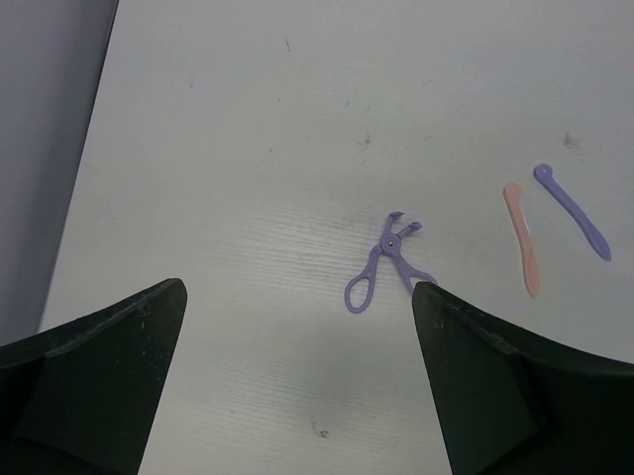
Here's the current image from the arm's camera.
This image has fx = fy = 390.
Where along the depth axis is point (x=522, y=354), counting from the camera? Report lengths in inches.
~3in
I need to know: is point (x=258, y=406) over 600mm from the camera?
Nope
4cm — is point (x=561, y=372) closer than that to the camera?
Nope
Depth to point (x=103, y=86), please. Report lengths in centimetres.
~40cm
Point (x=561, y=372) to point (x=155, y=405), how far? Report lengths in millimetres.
~114mm
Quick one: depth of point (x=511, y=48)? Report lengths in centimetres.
~38cm
